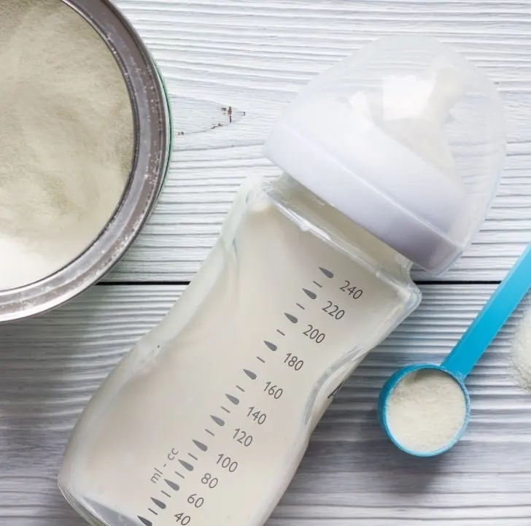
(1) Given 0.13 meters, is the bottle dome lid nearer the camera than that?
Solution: No
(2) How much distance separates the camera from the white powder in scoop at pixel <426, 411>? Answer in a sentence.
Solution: In camera coordinates, the white powder in scoop at pixel <426, 411> has a depth of 0.370 meters.
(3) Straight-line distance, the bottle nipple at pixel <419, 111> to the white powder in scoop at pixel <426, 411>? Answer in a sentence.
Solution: Going straight from the bottle nipple at pixel <419, 111> to the white powder in scoop at pixel <426, 411> covers 0.114 meters.
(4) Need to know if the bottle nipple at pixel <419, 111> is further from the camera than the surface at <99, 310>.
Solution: No
